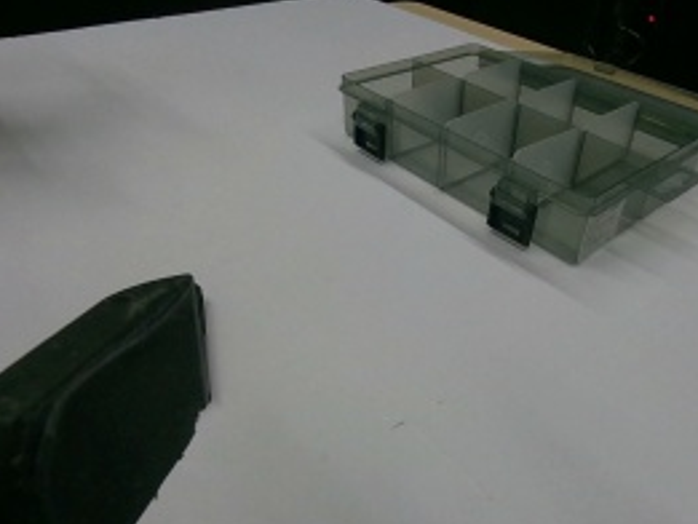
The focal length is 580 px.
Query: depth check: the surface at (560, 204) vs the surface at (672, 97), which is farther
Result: surface at (672, 97)
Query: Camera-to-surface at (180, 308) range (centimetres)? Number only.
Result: 8.0
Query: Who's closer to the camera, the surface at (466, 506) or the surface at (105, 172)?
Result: surface at (466, 506)
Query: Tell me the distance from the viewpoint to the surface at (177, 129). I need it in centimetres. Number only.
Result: 41.3
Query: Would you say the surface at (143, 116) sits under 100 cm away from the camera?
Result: yep
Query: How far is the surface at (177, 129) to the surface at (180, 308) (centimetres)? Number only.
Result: 35.9
